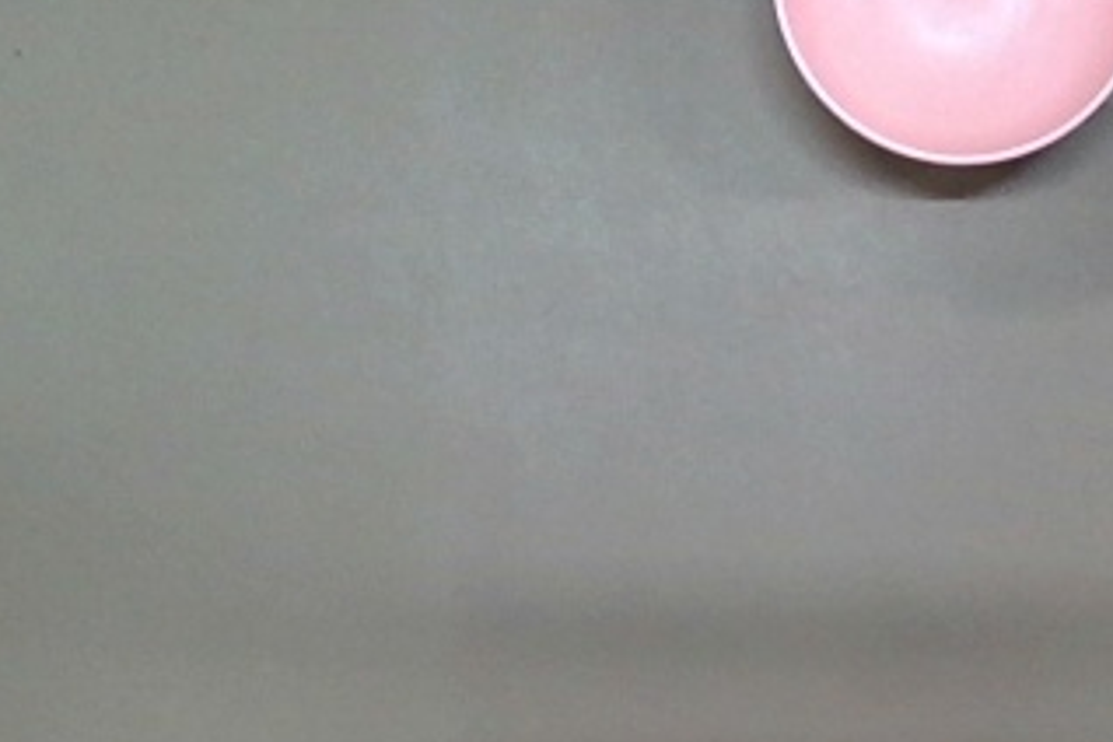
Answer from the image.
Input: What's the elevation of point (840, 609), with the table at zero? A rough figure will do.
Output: 0 inches.
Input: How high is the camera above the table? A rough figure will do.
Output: 21 inches.
